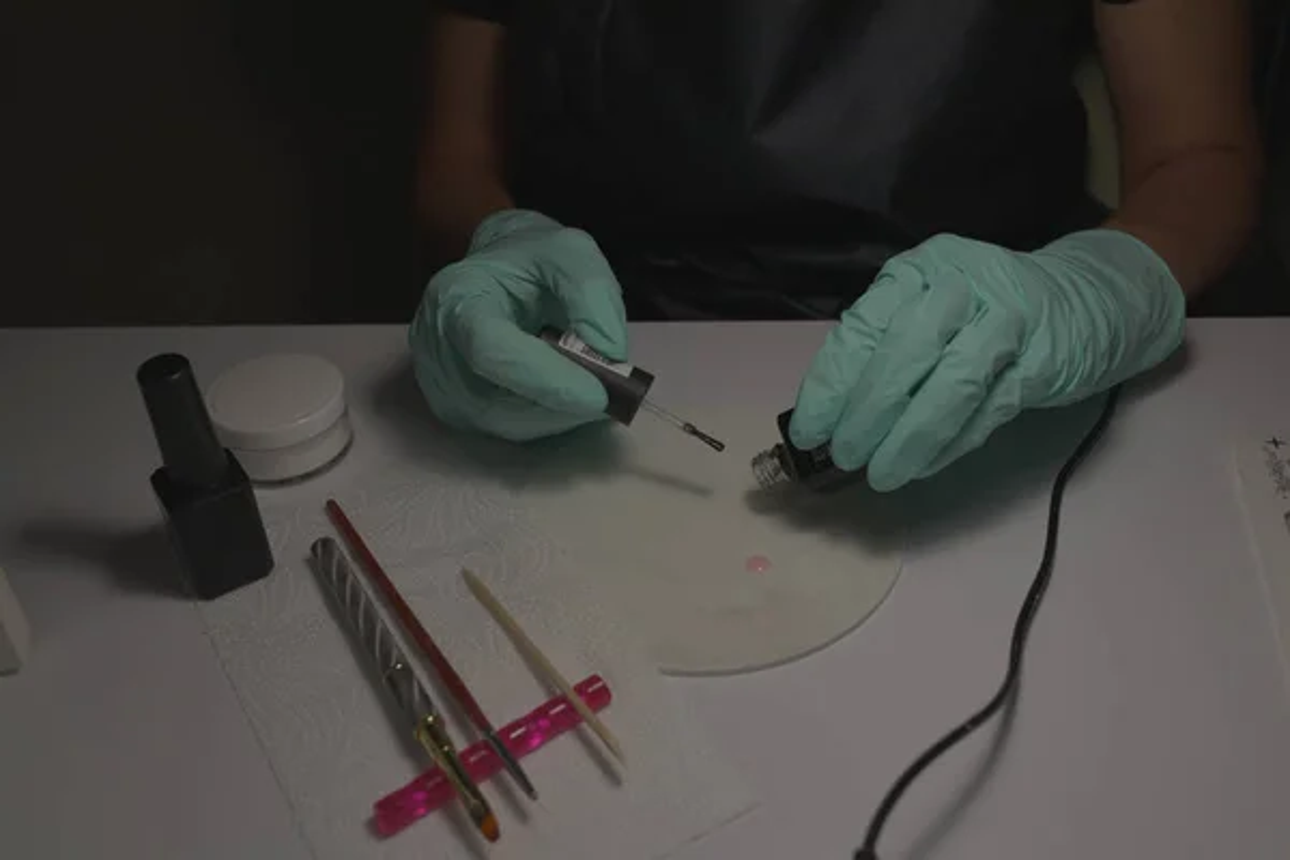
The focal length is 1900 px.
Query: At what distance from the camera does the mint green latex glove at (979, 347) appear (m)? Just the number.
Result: 0.708
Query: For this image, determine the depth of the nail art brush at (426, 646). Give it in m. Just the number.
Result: 0.684
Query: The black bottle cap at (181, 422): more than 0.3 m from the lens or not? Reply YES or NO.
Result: YES
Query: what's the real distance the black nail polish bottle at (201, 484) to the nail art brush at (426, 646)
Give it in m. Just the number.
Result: 0.101
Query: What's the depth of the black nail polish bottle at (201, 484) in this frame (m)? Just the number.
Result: 0.691
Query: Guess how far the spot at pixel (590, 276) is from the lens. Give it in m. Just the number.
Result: 0.760
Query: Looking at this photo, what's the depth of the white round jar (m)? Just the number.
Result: 0.748
